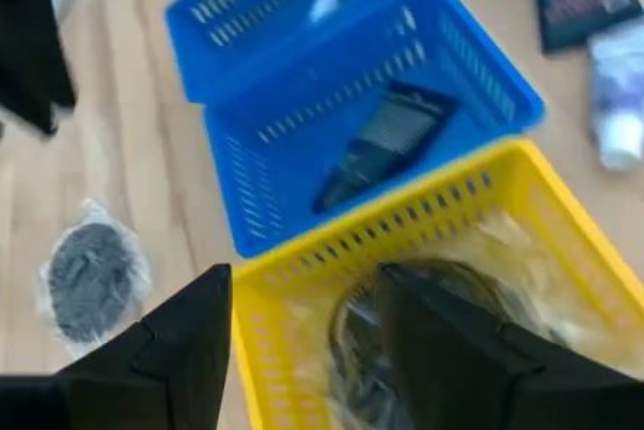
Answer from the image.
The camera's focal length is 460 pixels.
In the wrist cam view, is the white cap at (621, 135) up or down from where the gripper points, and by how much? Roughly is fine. 1 cm up
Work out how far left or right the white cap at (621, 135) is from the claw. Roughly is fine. 15 cm to the right
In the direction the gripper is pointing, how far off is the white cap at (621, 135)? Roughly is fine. Around 11 cm
